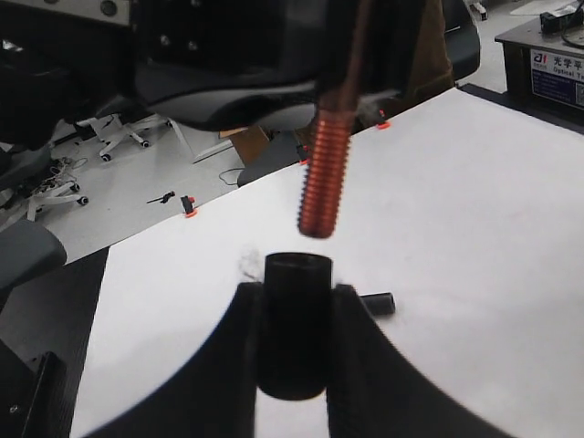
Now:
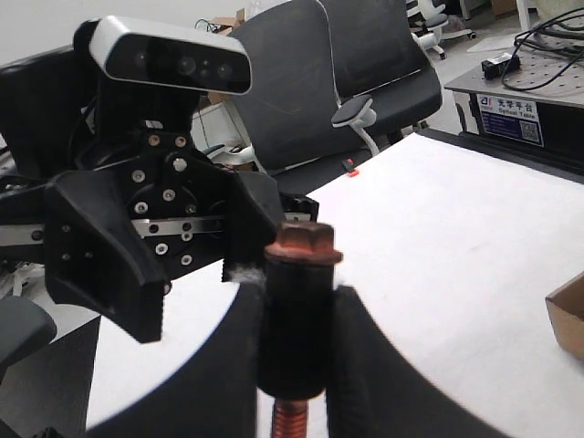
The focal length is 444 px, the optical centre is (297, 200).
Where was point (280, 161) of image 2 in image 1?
hidden
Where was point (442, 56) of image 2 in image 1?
[483, 16]
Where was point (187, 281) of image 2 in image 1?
[198, 220]
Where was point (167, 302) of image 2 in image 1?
[176, 239]
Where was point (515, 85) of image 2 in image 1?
[576, 41]
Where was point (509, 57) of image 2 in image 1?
[573, 10]
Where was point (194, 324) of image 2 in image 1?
[203, 264]
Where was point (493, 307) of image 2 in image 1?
[528, 279]
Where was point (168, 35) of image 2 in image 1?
out of view
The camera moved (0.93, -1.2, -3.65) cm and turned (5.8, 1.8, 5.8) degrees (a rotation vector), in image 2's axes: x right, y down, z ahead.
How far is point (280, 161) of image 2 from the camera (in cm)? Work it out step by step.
Match in image 1: hidden, so can't triangulate
Depth ≈ 167.6 cm
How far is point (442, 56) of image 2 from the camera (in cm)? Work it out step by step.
Match in image 1: (483, 16)
Lens distortion: small
Without the rotation = (483, 16) rotated by (-5.8, -1.8, -5.8) degrees = (444, 52)
Shift in y = 52 − 56 = -4 px, too small to triangulate
Depth ≈ 345.6 cm
